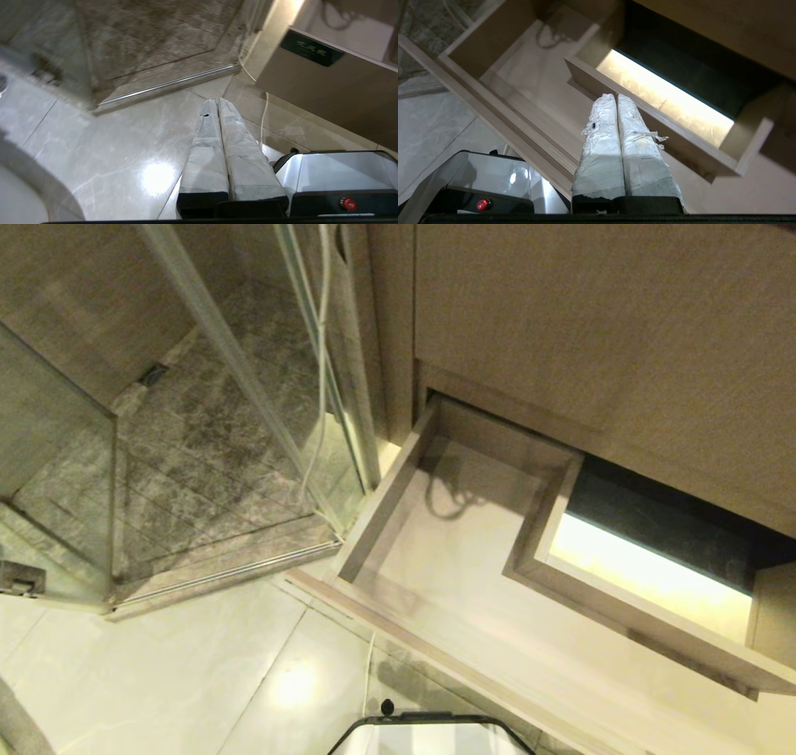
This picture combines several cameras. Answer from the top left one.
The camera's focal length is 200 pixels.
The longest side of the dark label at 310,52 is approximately 9.7 centimeters.
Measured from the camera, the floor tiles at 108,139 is 76.9 centimeters away.
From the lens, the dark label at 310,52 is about 35.5 centimeters away.
